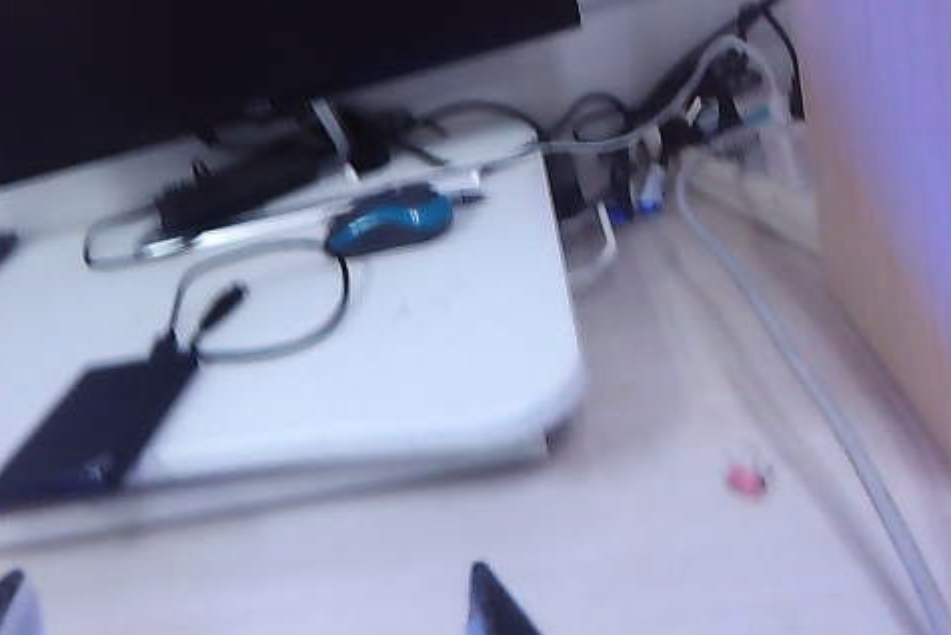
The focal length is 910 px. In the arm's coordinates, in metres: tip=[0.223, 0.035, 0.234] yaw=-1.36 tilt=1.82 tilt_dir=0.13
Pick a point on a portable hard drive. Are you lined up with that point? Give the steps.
Portable hard drive: pixel (95, 431)
Spot straight below the gripper: below the image
Error right in the image ≈ -0.186 m
Error up in the image ≈ 0.368 m
Image right, in the arm's axes = (cos(yaw), sin(yaw)) = (cos(-1.36), sin(-1.36)) = (0.209, -0.978)
Image up, in the arm's axes = (-sin(yaw), cos(yaw)) = (0.978, 0.209)
Move = error right · image right + error up · image up = -0.186 · (0.209, -0.978) + 0.368 · (0.978, 0.209) = (0.321, 0.259) m
Goal = tip + move = (0.223, 0.035) + (0.321, 0.259) = (0.544, 0.294) m
Length of the move = √(0.321² + 0.259²) = 0.412 m
Lined up (within 0.02 m)? 0.412 ≥ 0.02, so no
